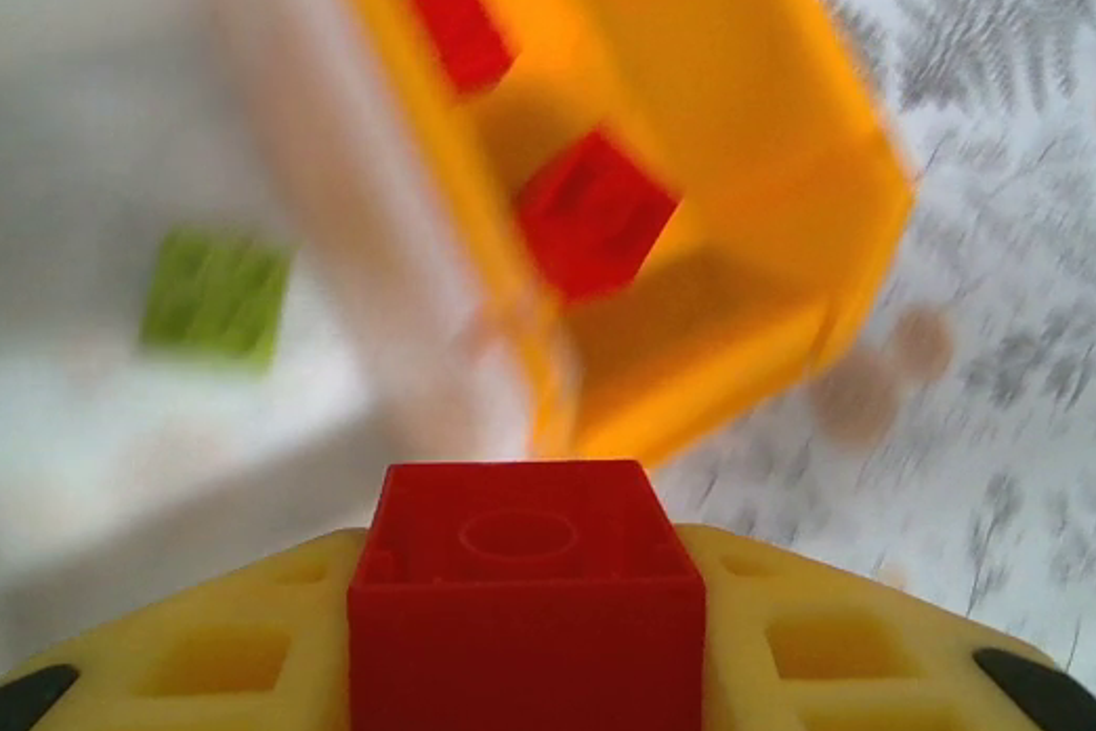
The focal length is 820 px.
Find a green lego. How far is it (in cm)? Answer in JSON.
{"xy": [219, 293], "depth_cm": 19.8}
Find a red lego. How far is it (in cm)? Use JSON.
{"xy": [528, 601], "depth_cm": 6.5}
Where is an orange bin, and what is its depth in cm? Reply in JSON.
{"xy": [784, 78], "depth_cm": 21.9}
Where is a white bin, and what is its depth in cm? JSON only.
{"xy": [40, 78], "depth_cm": 21.1}
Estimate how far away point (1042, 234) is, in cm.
33.7
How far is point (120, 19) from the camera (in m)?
0.21
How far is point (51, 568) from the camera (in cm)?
19.2
